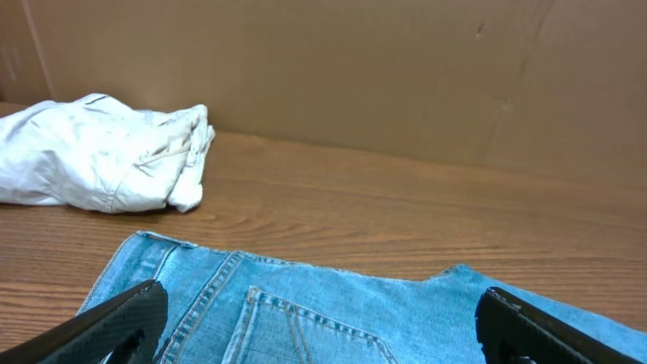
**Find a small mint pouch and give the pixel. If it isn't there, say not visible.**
not visible

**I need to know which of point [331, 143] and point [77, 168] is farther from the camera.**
point [331, 143]

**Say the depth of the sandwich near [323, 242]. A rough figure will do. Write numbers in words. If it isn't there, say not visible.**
not visible

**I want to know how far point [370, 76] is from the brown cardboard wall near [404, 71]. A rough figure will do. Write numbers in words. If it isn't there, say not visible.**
six centimetres

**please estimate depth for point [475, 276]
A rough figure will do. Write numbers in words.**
thirty-four centimetres

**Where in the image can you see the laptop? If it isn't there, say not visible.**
not visible

